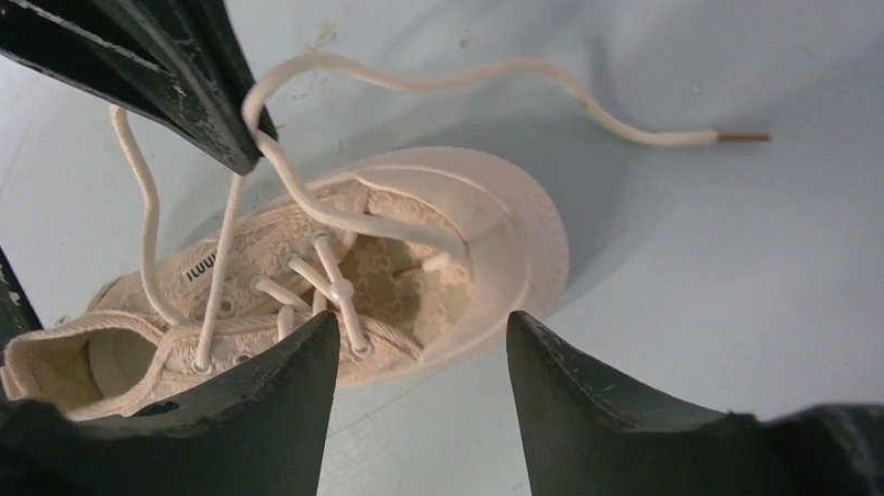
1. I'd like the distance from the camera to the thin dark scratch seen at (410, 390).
Depth: 0.240 m.
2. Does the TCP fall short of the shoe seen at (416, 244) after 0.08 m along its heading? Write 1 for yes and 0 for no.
0
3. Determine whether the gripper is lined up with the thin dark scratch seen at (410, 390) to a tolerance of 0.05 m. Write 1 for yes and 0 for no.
0
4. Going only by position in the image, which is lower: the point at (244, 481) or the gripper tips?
The point at (244, 481) is lower in the image.
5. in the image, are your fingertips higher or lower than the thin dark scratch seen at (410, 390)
The fingertips are higher in the image.
